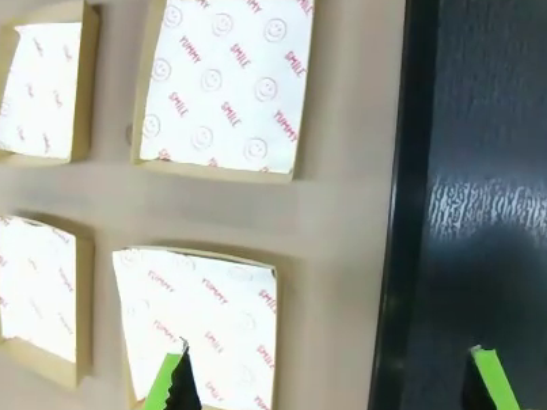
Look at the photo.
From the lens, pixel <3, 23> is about 44.8 centimeters away.
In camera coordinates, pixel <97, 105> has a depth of 41.3 centimeters.
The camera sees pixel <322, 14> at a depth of 33.2 centimeters.
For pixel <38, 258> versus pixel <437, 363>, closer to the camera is pixel <437, 363>.
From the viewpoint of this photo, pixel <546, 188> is 27.5 centimeters away.
